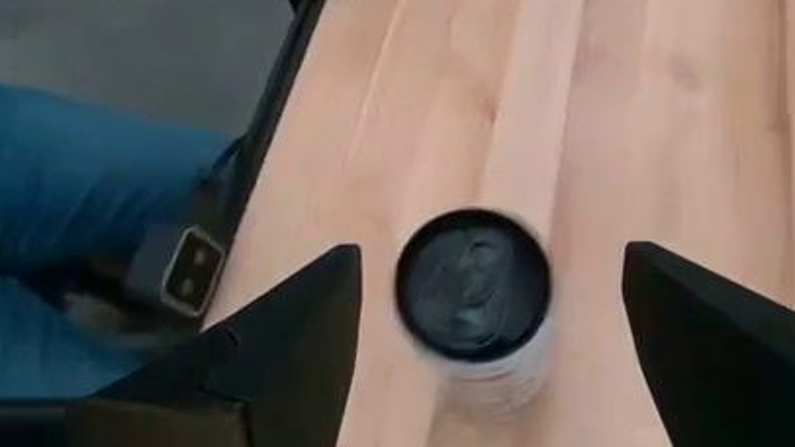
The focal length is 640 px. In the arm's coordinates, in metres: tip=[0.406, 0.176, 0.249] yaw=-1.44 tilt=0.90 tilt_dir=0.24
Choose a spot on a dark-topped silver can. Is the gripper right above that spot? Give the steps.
Dark-topped silver can: pixel (474, 310)
Where the gripper would land: (529, 443)
Offset right in the picture: about -0.013 m
Offset up in the picture: about 0.024 m
Picture right, in the arm's axes = (cos(yaw), sin(yaw)) = (cos(-1.44), sin(-1.44)) = (0.130, -0.991)
Picture up, in the arm's axes = (-sin(yaw), cos(yaw)) = (0.991, 0.130)
Move = offset right * picture right + offset up * picture up = -0.013 * (0.130, -0.991) + 0.024 * (0.991, 0.130) = (0.022, 0.016) m
Goal = tip + move = (0.406, 0.176) + (0.022, 0.016) = (0.428, 0.192) m
Length of the move = sqrt(0.022^2 + 0.016^2) = 0.027 m
Lined up (within 0.02 m)? 0.027 >= 0.02, so no
